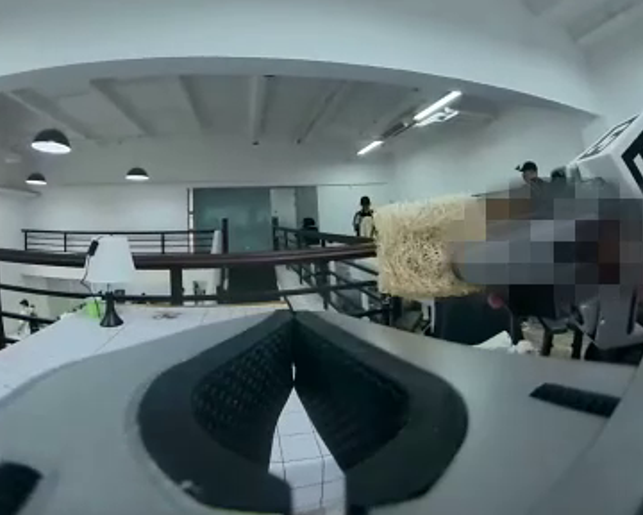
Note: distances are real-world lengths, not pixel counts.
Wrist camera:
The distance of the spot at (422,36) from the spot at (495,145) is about 3.46 meters.
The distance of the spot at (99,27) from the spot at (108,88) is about 3.18 meters.
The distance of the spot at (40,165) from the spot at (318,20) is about 6.76 meters.
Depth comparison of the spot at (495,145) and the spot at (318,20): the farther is the spot at (495,145).
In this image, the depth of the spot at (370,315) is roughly 1.76 meters.
